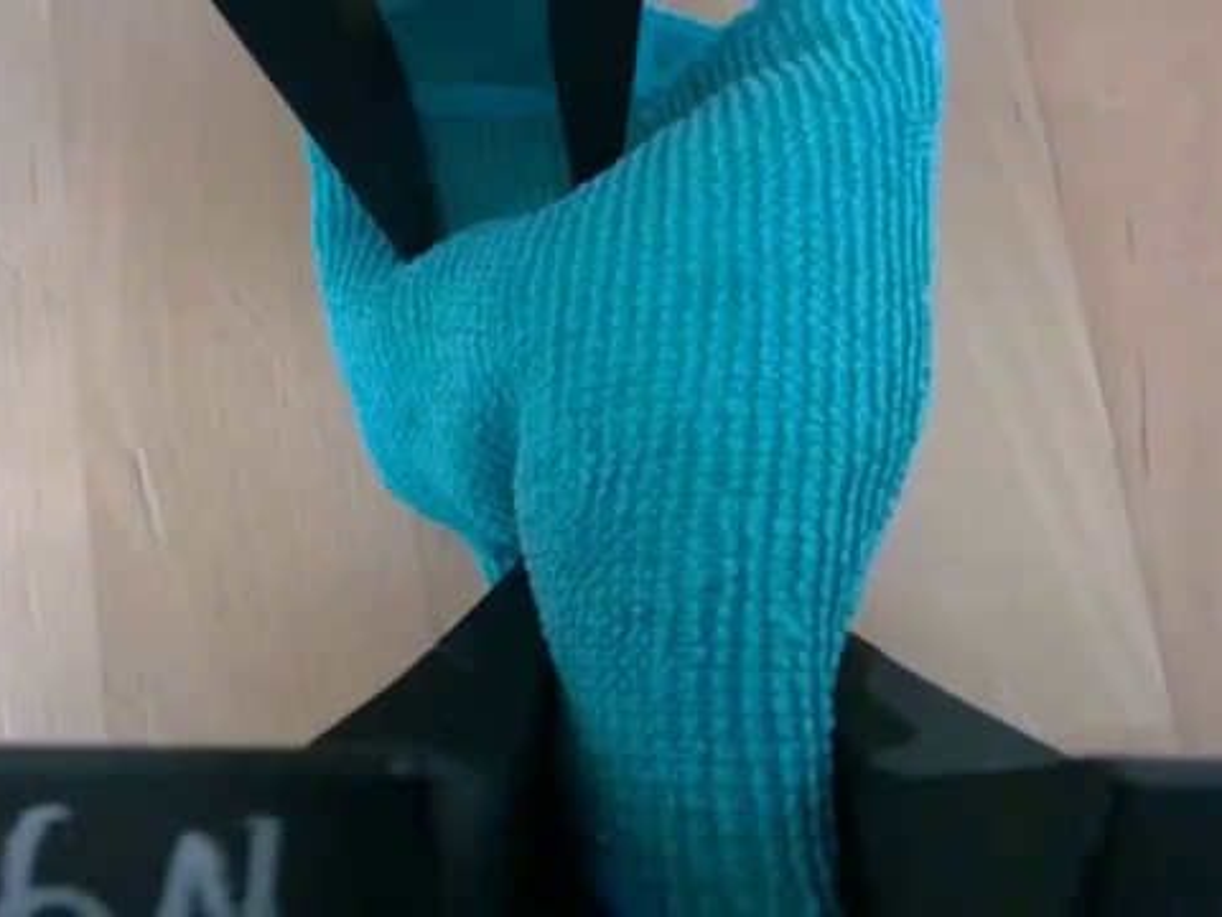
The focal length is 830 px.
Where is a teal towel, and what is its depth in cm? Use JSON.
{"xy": [637, 365], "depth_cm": 8.3}
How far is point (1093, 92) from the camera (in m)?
0.110
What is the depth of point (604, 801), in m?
0.076
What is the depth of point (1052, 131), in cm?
11.0
